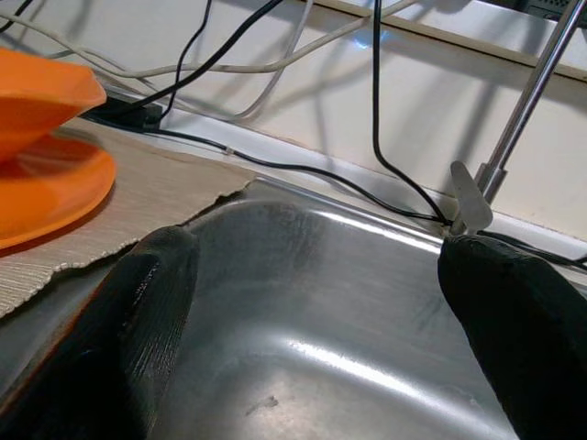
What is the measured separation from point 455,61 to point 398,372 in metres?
0.367

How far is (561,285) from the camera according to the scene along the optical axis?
68mm

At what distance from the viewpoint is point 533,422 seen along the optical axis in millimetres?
68

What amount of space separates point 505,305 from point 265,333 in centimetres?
36.6

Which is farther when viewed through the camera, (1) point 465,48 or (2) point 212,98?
(2) point 212,98

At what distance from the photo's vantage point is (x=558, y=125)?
421 millimetres

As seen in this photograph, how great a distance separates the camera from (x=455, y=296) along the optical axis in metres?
0.092

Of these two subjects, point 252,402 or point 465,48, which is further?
point 465,48

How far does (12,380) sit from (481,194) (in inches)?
15.03

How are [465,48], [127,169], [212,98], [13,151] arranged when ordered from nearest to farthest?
[13,151] → [127,169] → [465,48] → [212,98]

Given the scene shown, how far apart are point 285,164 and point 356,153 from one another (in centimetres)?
9.3

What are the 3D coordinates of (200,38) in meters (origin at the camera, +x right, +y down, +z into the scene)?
(-0.121, -0.229, 0.470)

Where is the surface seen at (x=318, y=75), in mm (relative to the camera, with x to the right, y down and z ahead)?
(31, -175, 457)

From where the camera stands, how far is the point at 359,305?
411 mm

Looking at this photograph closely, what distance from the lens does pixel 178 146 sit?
1.463ft

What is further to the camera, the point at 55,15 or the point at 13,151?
the point at 55,15

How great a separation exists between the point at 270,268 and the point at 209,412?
0.477 ft

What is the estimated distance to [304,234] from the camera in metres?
0.386

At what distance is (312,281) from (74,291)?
0.943ft

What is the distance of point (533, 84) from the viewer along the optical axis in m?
0.359

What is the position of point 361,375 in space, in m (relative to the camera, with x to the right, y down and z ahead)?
(0.078, 0.184, 0.418)

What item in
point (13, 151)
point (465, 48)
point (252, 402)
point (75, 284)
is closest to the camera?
point (75, 284)

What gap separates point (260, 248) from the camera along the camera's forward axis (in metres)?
0.369
